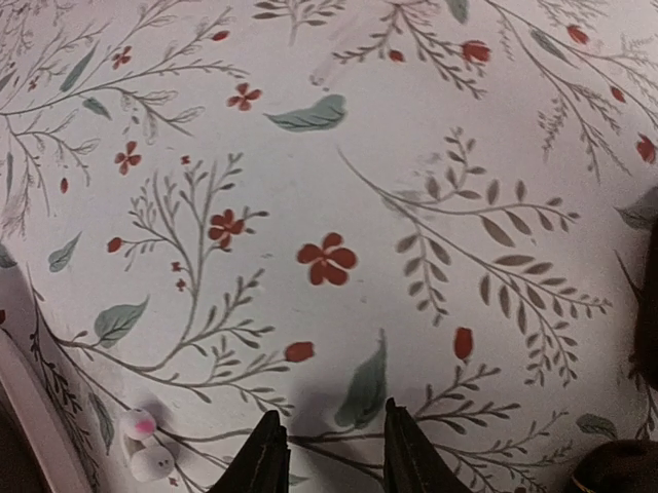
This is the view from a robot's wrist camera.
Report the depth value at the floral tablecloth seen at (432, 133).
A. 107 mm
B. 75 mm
A
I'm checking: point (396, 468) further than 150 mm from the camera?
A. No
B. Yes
A
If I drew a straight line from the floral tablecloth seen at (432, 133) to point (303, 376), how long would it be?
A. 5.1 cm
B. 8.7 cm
B
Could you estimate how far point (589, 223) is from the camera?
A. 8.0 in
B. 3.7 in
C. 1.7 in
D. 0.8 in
B
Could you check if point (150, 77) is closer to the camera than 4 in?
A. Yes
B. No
B
